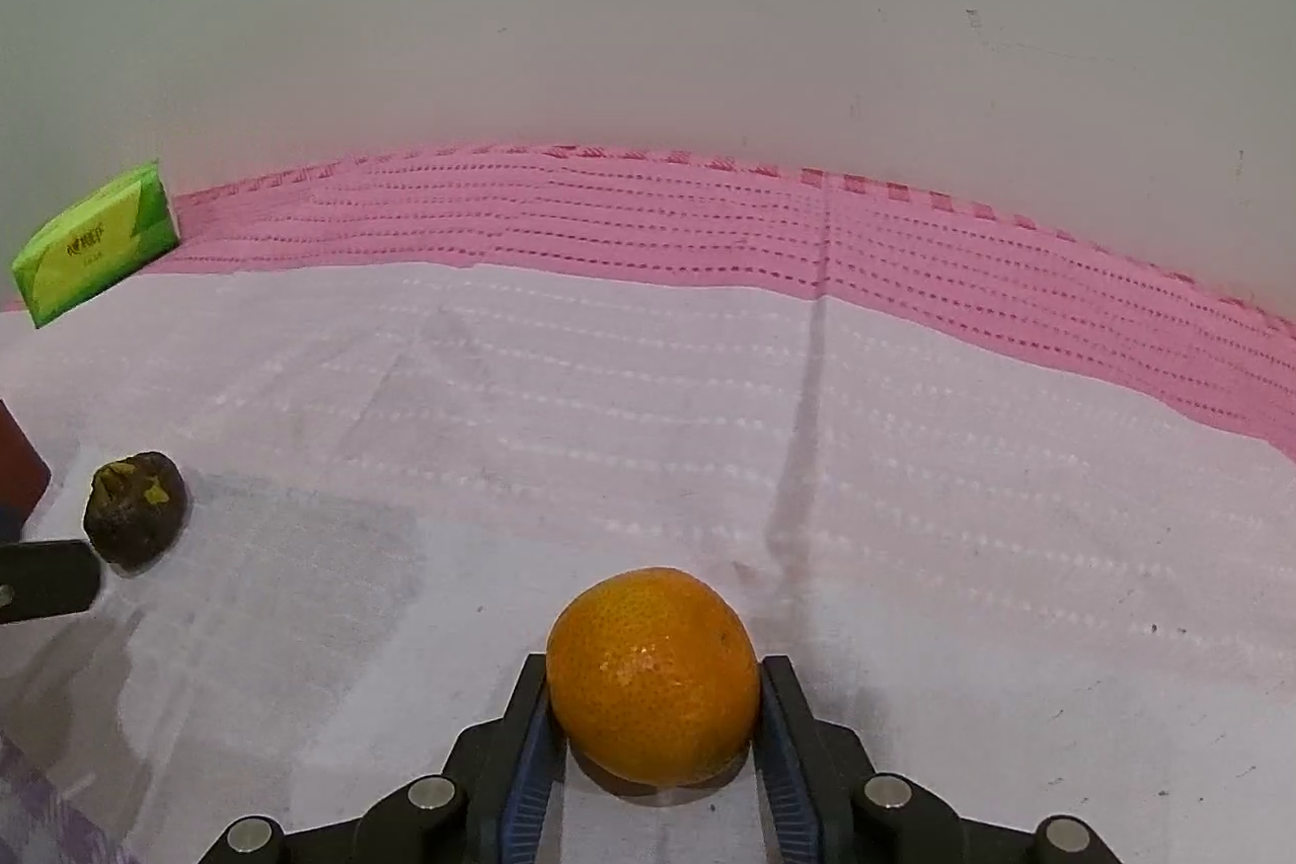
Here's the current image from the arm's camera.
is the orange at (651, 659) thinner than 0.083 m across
Yep.
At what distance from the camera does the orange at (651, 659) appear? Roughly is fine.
~0.10 m.
